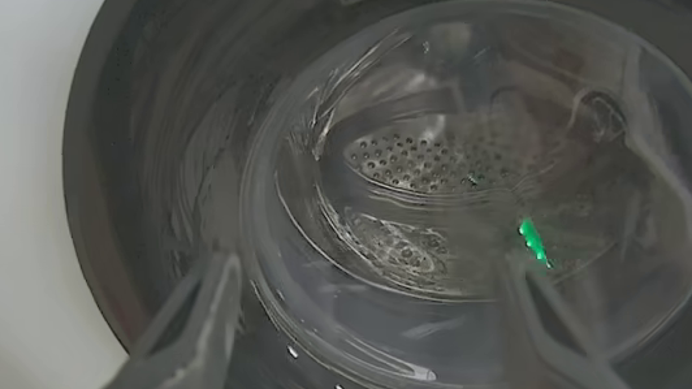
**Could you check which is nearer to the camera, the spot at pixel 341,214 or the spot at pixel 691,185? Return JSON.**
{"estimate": "spot at pixel 691,185"}

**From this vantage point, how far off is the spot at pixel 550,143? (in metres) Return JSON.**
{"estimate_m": 0.426}

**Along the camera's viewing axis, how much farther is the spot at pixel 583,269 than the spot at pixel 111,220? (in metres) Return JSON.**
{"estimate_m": 0.062}

